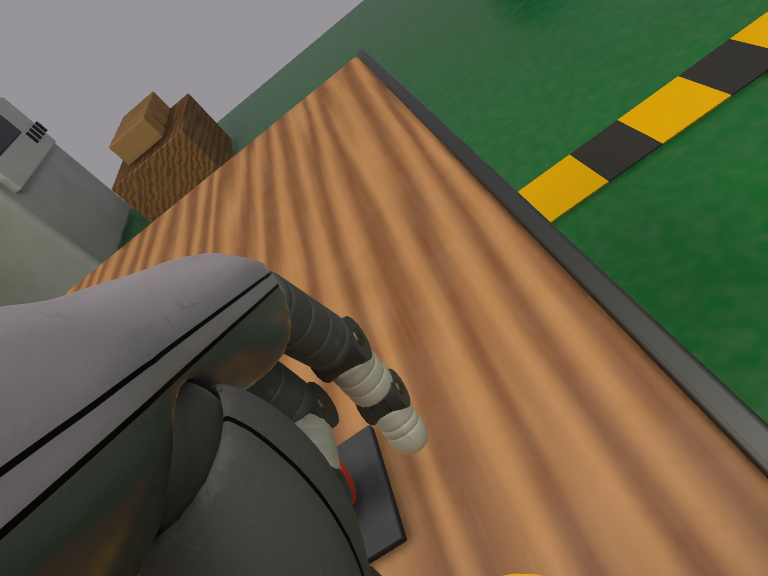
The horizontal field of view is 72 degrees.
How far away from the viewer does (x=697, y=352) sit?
1.12 m

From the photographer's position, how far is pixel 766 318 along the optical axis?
3.564 ft

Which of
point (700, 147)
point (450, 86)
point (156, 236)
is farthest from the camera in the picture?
point (450, 86)

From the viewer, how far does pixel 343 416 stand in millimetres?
467

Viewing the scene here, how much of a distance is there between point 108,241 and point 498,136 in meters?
3.08

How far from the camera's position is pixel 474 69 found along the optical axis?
2533mm

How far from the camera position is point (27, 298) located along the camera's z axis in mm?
3639

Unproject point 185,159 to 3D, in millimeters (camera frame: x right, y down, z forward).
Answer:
(-1243, -804, 3331)

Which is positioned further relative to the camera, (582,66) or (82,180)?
(82,180)

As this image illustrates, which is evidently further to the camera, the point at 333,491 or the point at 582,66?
the point at 582,66

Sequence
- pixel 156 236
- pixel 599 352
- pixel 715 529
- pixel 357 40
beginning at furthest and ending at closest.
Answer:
1. pixel 357 40
2. pixel 156 236
3. pixel 599 352
4. pixel 715 529

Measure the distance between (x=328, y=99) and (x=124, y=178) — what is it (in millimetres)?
2767

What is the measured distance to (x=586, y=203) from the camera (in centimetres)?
157.3

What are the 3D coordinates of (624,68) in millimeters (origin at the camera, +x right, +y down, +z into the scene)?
(847, -773, 1874)

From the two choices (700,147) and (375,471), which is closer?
(375,471)

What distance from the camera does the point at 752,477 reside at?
0.27 meters

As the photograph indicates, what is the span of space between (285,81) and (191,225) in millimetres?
3698

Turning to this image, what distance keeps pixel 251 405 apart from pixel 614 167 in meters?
1.71

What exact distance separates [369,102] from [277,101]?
3502mm

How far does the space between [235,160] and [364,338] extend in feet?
3.35

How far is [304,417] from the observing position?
0.16 metres

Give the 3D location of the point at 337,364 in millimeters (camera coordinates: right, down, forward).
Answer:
(-14, 23, 158)

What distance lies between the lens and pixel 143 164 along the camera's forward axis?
10.778 ft
